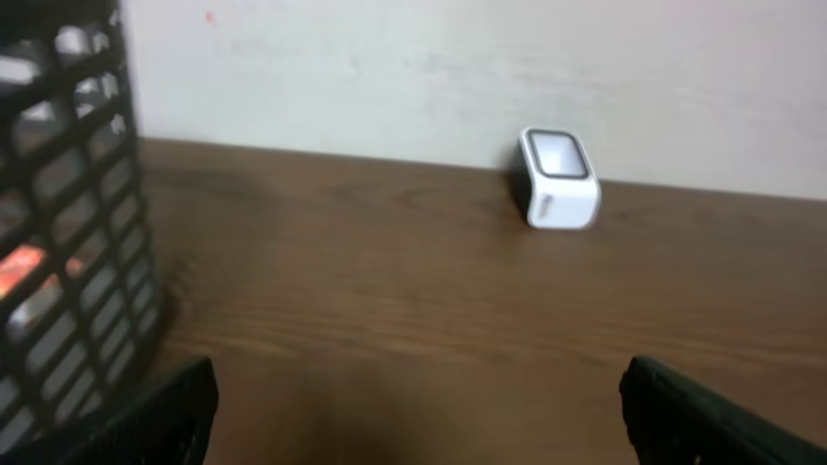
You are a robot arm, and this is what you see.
Where is the grey basket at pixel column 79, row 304 left-right relative to the gripper fingers, and how far? Answer in a sentence.
The left-right offset of the grey basket with respect to the end effector is 17.1 centimetres to the left.
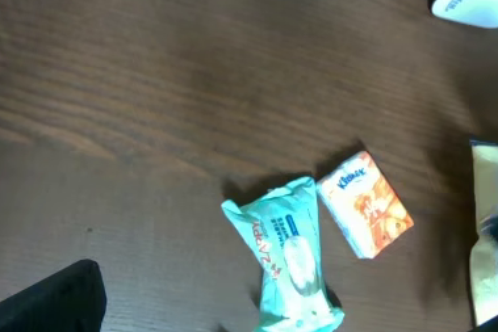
Where is the green packet at pixel column 276, row 222 left-right relative to the gripper fingers, and how far? Answer in a sentence.
The left-right offset of the green packet at pixel column 276, row 222 with respect to the end effector is 2.0 centimetres to the left.
